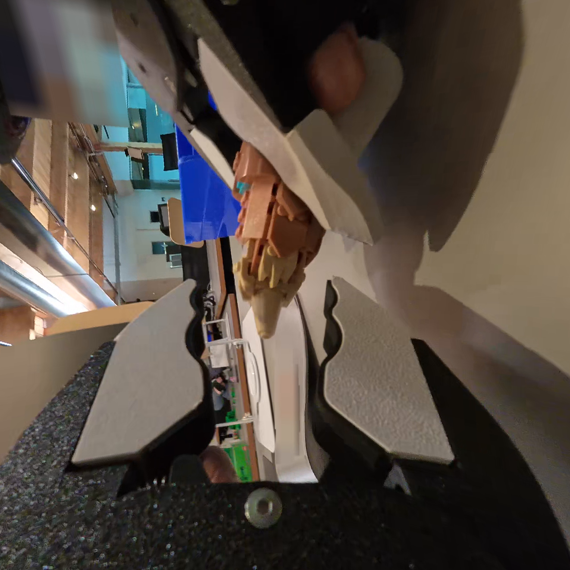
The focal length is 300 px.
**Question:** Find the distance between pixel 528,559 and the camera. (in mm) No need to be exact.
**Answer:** 47

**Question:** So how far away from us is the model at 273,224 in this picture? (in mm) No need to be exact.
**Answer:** 128

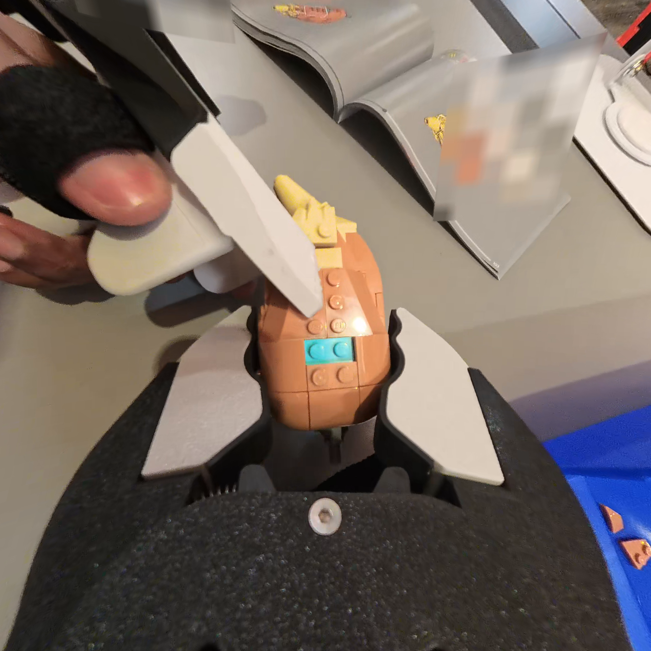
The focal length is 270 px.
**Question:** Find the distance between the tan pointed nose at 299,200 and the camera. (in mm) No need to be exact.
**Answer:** 107

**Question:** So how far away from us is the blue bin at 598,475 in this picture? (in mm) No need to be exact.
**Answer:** 109

